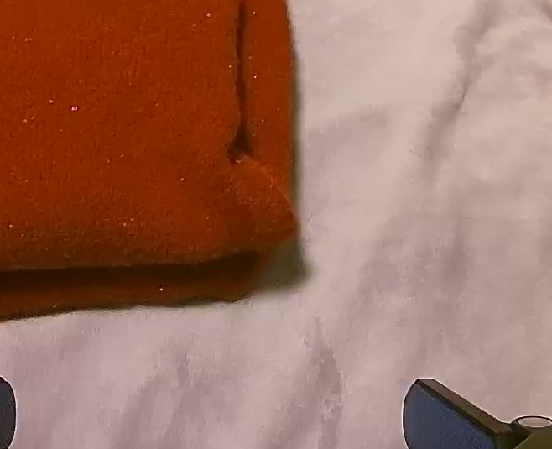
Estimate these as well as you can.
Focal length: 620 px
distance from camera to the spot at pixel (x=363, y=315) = 29 centimetres
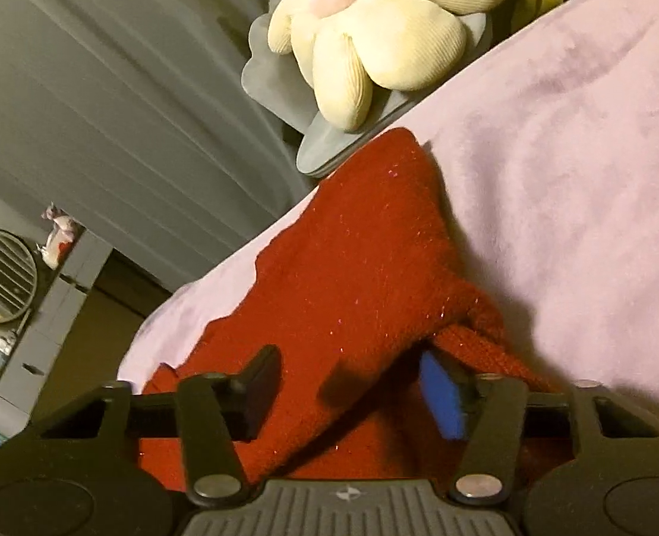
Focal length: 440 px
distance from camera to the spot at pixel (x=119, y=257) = 184 centimetres
